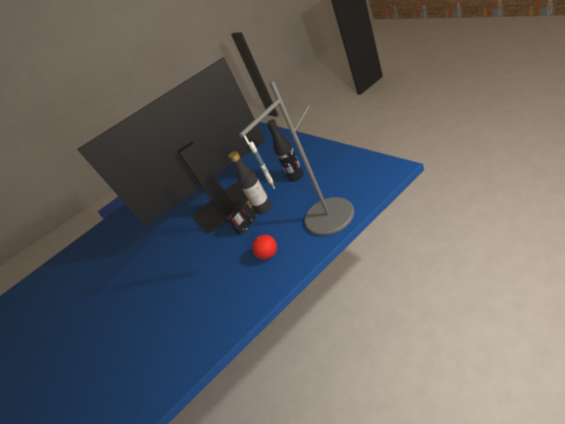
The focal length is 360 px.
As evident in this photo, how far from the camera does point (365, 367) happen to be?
1.346 metres

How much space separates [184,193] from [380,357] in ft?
3.048

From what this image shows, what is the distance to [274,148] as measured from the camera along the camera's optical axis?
121.8cm

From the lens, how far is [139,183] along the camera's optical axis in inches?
45.12

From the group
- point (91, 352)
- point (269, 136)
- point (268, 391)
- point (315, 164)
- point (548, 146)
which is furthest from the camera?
point (548, 146)

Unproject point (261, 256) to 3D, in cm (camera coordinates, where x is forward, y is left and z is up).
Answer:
(102.7, 5.9, -12.6)

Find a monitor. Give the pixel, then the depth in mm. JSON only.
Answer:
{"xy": [178, 148], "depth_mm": 1170}

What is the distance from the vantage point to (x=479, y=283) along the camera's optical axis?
1.409 meters

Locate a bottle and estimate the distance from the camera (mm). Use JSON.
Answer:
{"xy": [285, 153], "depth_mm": 1217}

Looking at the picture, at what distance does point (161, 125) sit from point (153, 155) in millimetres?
97

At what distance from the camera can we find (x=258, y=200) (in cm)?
119.1

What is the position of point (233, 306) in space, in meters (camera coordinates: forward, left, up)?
(0.979, 0.132, -0.254)

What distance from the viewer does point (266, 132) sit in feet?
5.476

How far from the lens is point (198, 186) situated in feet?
4.122

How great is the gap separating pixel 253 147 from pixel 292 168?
476 mm

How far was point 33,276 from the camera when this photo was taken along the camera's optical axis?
1.535 meters

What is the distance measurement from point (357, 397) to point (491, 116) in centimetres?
174.2

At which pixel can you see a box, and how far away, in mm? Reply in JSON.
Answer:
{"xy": [242, 217], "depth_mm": 1176}

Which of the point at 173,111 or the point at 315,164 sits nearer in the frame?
the point at 173,111

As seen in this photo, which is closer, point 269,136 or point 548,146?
point 269,136
